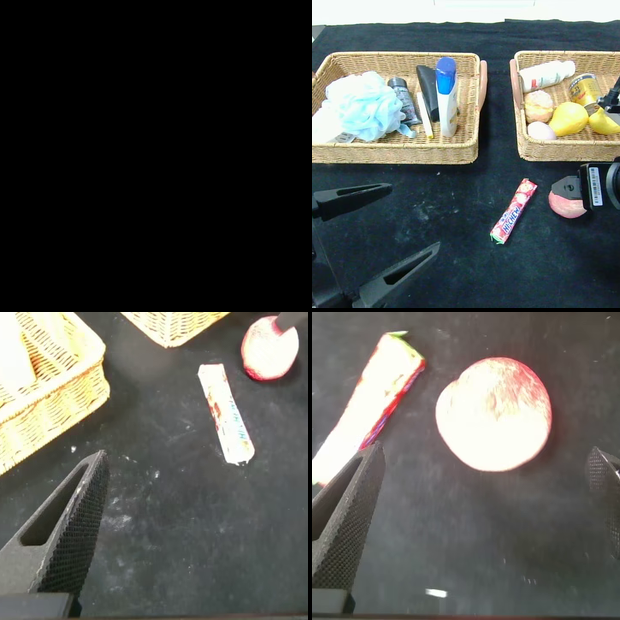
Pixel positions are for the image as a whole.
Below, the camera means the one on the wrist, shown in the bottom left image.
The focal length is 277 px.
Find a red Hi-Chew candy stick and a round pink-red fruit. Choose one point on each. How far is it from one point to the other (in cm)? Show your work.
Red Hi-Chew candy stick: at (226, 409), depth ≈ 31.1 cm
Round pink-red fruit: at (270, 348), depth ≈ 31.6 cm
Gap in the image plane ≈ 8.9 cm
Depth gap = 31.6 − 31.1 = 0.5 cm
Straight-line distance = √(gap in the image plane² + depth gap²) = √(8.9² + 0.5²) = 8.9 cm
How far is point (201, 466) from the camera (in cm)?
30.0
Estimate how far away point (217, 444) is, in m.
0.314
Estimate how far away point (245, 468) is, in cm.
30.6
